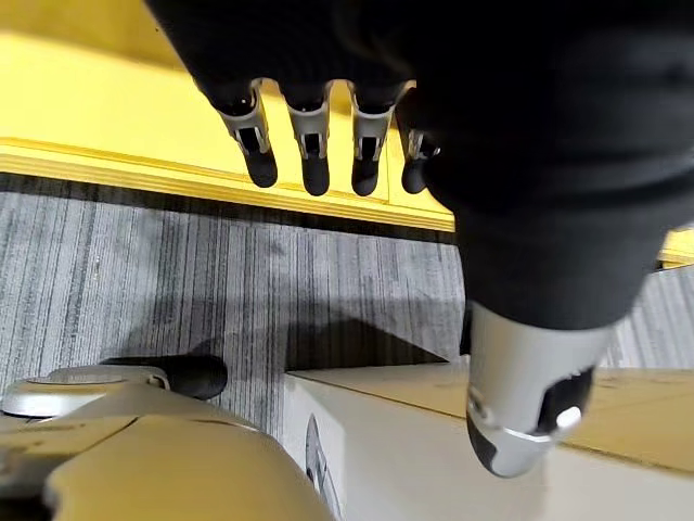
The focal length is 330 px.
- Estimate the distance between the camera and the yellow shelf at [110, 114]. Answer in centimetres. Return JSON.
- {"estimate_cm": 37.7}
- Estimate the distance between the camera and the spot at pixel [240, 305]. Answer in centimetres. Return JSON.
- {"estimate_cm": 56.9}
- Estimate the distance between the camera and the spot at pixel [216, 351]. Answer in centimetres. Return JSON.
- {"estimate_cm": 53.9}
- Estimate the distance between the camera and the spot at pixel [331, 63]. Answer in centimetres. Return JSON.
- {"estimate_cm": 7.3}
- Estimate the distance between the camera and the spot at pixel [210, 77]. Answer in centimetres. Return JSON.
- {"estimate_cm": 8.3}
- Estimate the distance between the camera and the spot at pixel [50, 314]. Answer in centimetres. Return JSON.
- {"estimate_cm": 47.8}
